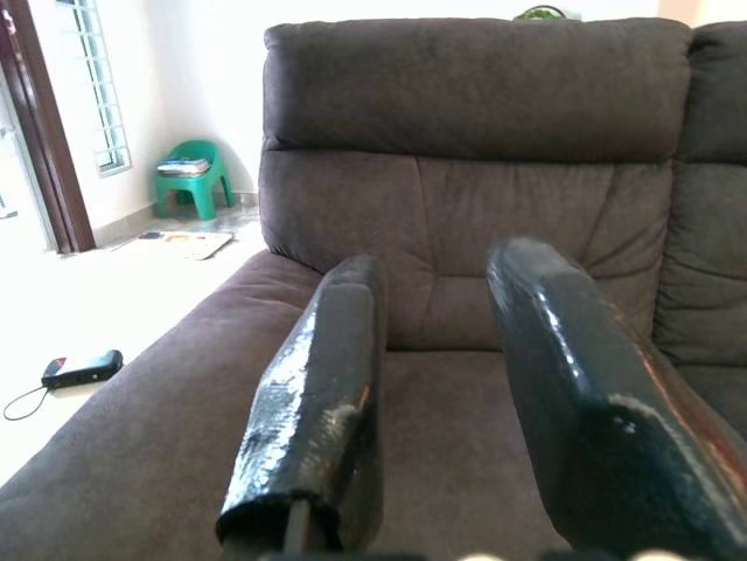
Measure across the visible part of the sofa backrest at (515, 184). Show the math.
Actual size ≈ 69.1 cm
Endpoints: (259, 184), (670, 184)
Apparent size = 670 - 259 = 411 px
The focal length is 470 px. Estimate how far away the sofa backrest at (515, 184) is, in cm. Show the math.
Distance from the camera = focal length * actual size / apparent size = 470 * 69.1 / 411 = 79.0 cm
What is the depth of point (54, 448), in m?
0.401
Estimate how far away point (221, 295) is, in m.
0.687
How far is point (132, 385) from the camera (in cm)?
47.2
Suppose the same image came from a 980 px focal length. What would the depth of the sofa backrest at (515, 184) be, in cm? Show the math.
Distance from the camera = focal length * actual size / apparent size = 980 * 69.1 / 411 = 164.8 cm
